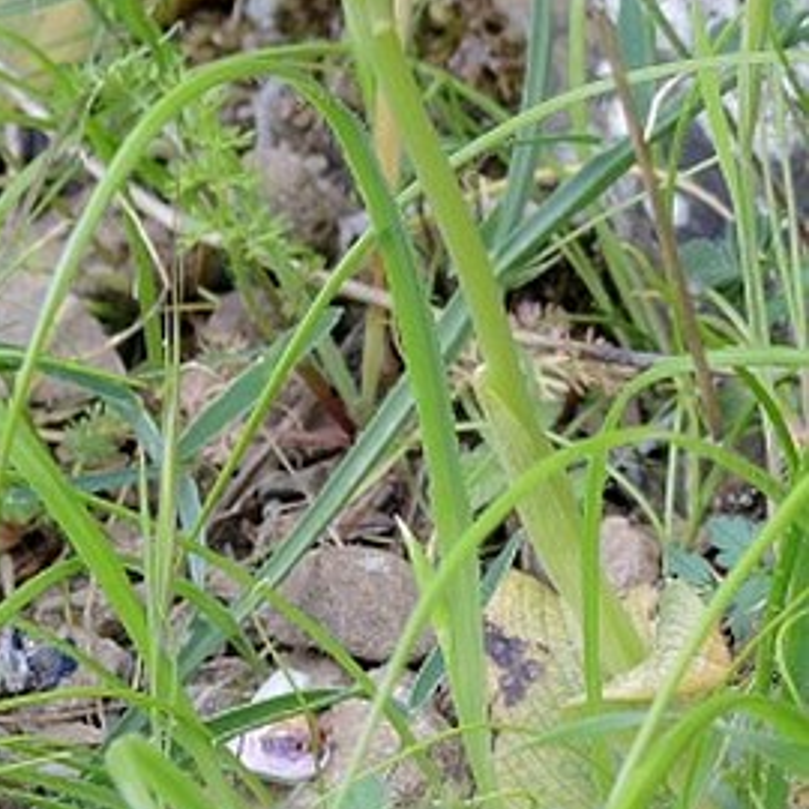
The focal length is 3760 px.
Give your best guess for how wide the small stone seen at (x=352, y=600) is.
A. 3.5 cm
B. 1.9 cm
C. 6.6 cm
B. 1.9 cm
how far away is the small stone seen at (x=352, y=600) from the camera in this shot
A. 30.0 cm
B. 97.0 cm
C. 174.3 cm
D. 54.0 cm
D. 54.0 cm
